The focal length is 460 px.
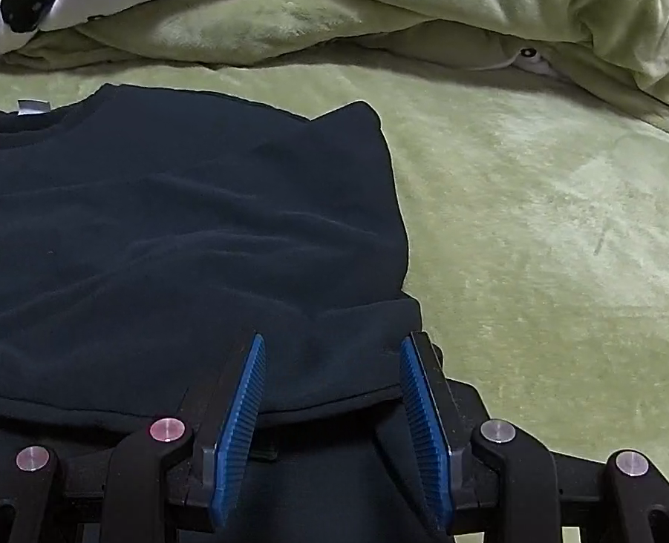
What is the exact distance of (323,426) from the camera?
192 mm

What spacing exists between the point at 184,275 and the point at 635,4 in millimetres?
486

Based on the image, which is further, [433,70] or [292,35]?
[433,70]

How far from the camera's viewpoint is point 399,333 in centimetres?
20.8

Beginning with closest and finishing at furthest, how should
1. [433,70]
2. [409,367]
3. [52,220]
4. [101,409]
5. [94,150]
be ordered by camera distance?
[409,367], [101,409], [52,220], [94,150], [433,70]

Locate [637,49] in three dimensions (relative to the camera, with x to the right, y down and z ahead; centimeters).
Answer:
(34.0, -23.8, 38.2)

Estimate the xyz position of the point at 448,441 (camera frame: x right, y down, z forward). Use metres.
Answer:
(0.021, 0.032, 0.079)

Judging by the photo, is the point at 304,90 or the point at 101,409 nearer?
the point at 101,409

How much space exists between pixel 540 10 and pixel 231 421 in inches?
18.38

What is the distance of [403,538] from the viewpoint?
0.507 ft

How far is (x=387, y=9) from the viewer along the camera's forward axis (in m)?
0.399

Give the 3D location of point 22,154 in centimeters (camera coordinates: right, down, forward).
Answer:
(-25.6, -9.0, 30.2)

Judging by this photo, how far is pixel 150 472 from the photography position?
6.8 centimetres

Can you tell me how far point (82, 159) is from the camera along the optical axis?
0.988 feet

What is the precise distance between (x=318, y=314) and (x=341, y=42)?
37.6 centimetres

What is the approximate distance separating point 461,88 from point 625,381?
33.8 cm

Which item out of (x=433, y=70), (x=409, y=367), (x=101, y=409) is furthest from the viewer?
(x=433, y=70)

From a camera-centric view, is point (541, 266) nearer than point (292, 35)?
Yes

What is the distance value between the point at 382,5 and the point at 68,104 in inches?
12.88

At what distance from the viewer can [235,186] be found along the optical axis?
282mm

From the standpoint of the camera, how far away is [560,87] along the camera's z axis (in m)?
0.479

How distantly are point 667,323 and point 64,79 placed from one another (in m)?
0.602

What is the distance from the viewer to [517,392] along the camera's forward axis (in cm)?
21.9
